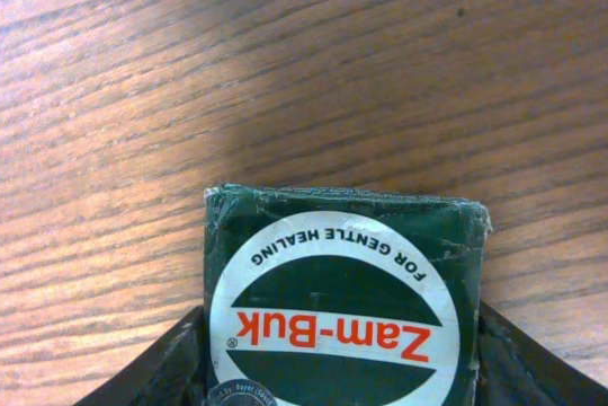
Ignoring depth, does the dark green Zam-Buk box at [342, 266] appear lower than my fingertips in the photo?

no

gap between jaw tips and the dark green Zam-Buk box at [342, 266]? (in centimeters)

2.8 centimeters

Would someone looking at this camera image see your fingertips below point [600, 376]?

no

